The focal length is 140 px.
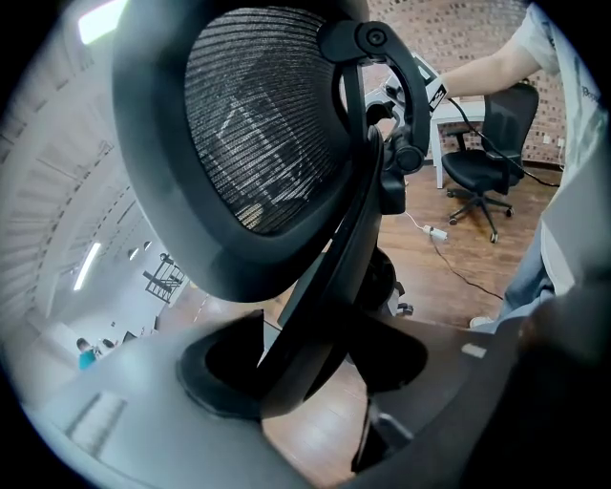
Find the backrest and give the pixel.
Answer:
(257, 142)

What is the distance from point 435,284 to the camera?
0.77 metres

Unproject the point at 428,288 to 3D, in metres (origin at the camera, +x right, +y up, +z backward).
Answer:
(0.841, -0.328, -0.790)

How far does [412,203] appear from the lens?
1.27 metres

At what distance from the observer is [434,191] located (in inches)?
46.25

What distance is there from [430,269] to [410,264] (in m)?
0.15

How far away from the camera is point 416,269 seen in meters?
0.91

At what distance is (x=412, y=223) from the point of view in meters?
1.15

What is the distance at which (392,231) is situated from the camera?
1.23 metres

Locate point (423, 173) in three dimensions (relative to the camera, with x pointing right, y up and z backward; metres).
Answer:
(1.463, 0.850, -1.401)

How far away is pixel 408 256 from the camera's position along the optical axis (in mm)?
1011

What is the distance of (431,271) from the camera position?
839 mm

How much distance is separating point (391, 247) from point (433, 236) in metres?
0.37
